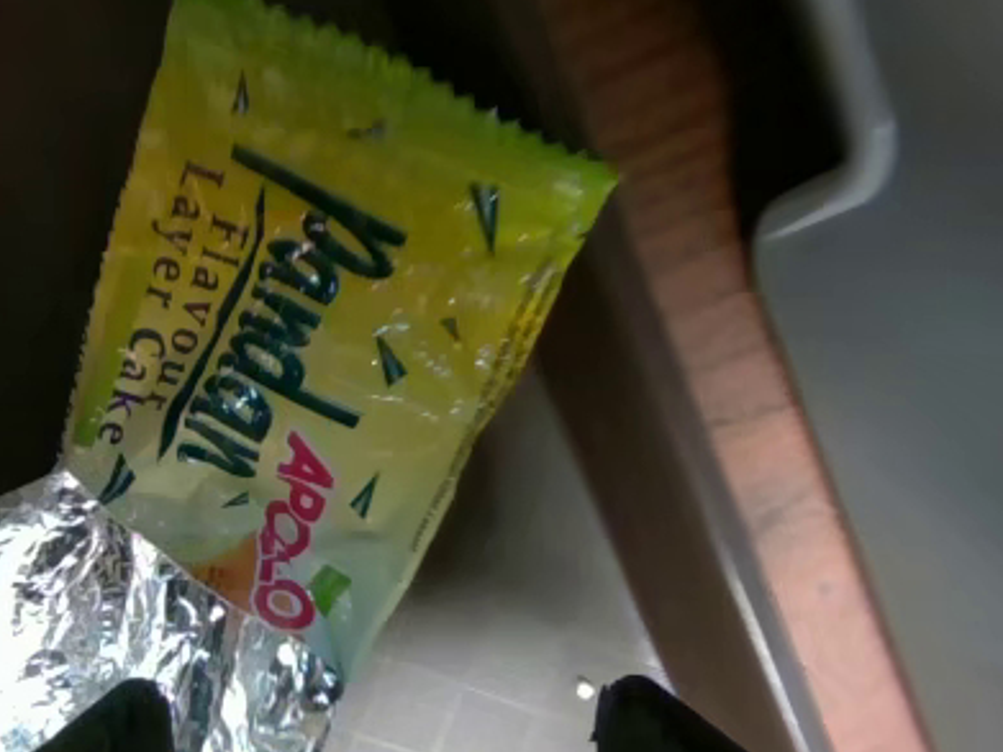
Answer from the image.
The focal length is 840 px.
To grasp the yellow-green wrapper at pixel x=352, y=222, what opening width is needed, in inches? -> 1.9
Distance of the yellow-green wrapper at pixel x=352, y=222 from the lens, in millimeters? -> 92
